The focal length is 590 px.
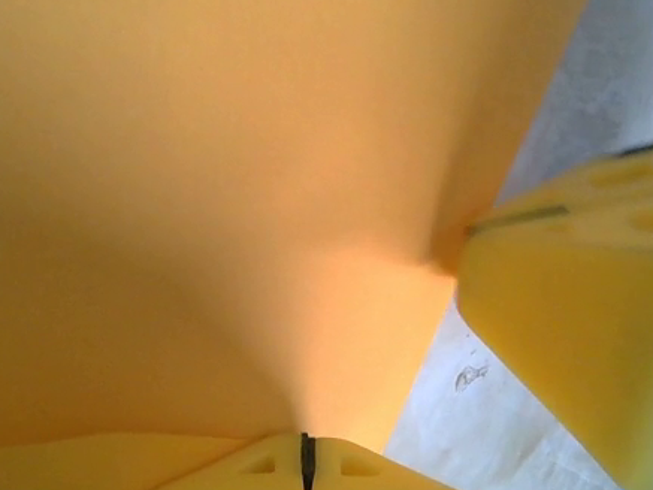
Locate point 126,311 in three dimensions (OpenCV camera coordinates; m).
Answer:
(-0.023, 0.008, 0.066)

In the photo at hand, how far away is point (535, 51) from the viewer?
0.368 ft

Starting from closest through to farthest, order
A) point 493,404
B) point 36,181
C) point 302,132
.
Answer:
point 36,181 < point 302,132 < point 493,404

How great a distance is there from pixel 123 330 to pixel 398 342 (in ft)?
0.185

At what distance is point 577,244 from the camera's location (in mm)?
77

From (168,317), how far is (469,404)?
94 mm

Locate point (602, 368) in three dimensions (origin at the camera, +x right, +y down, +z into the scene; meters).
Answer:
(0.035, 0.016, 0.076)

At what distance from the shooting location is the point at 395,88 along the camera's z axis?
87 millimetres

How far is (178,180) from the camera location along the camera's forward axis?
6.6cm

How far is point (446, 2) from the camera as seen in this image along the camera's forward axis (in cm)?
8.9

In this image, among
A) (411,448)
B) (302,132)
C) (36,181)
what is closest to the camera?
(36,181)

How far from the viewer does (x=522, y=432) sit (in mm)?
173

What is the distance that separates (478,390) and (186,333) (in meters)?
0.092

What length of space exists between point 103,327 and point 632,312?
62mm

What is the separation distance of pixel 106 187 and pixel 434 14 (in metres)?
0.055

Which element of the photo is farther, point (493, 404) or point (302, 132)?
point (493, 404)

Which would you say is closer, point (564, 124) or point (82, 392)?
point (82, 392)

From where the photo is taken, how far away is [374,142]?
0.285 ft

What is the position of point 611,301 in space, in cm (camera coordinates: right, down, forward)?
(3.5, 0.7, 7.3)

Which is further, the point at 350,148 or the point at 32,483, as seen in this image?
the point at 350,148

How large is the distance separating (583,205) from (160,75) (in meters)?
0.066

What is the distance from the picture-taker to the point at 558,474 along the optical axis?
0.705ft

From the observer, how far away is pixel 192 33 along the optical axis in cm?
6.2
